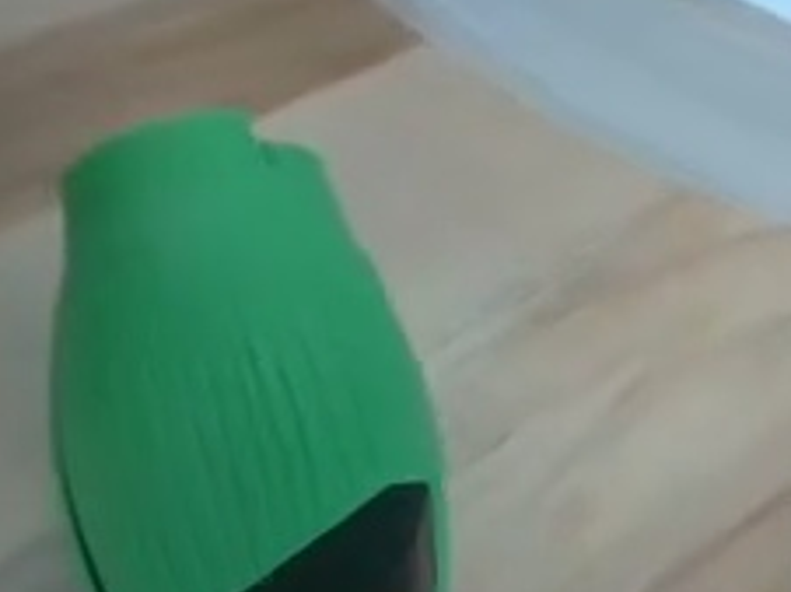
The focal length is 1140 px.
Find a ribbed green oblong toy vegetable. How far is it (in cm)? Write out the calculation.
Position in the image: (243, 418)
Edge pixels: (53, 418), (397, 323)
Size in pixels = √((397 - 53)² + (418 - 323)²) = 357 px
True size ≈ 4.3 cm
Depth = focal length · true size / size in pixels = 1140 · 4.3 / 357 = 13.7 cm
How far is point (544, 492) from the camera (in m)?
0.182
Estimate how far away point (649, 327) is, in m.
0.196
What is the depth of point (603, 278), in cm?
19.6
